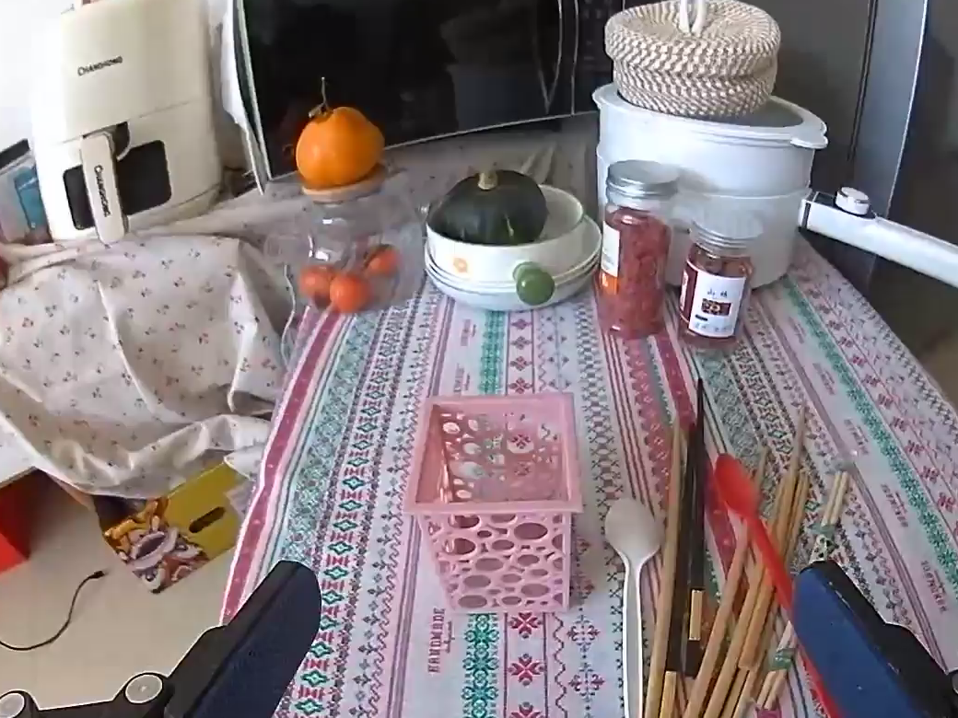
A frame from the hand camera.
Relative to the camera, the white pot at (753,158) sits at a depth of 434 mm.
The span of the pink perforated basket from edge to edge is 75 mm.
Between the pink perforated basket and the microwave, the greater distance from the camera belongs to the microwave.
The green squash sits 478 mm from the camera.
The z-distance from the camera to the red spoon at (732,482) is 350 mm.
